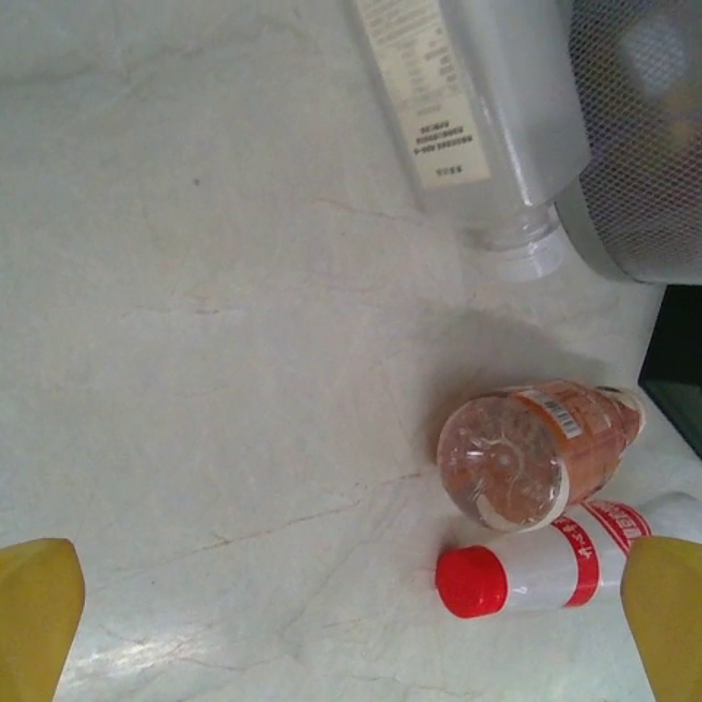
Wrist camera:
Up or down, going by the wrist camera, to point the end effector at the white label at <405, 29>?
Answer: Up
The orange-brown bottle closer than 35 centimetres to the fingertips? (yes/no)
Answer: Yes
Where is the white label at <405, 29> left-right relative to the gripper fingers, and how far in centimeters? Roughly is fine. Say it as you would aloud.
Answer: Two centimetres right
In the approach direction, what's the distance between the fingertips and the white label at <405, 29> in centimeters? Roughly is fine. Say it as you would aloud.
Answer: Fifteen centimetres
